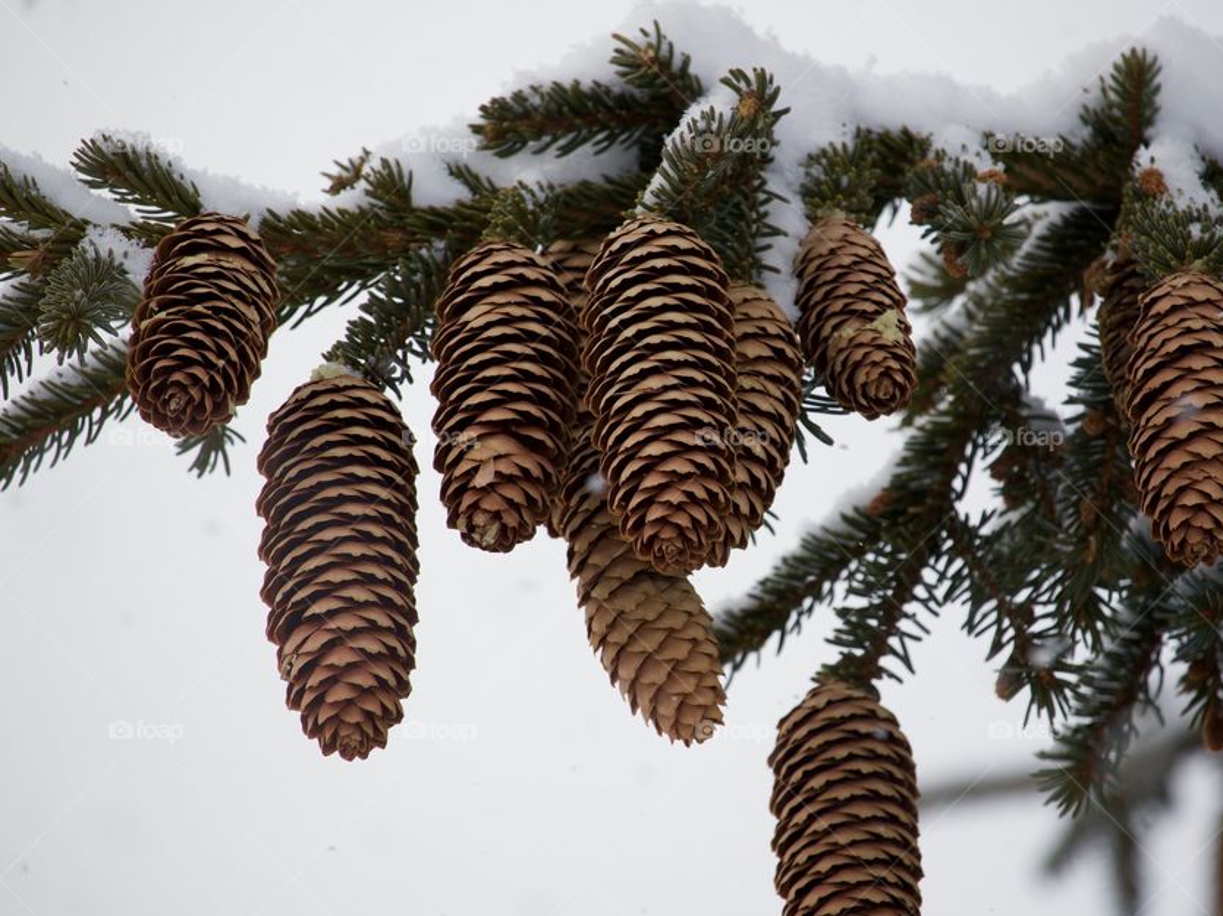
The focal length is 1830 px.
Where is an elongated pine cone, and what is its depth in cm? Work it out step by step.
Pixel: (340, 559)
Opposite edges: (332, 365), (349, 758)
Size in the image = √((349 - 332)² + (758 - 365)²) = 393 px
True size ≈ 12.3 cm
Distance from the camera = focal length × true size / size in the image = 1830 × 12.3 / 393 = 57.3 cm
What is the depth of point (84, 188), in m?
0.659
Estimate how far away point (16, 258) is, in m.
0.639
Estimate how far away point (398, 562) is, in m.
0.575
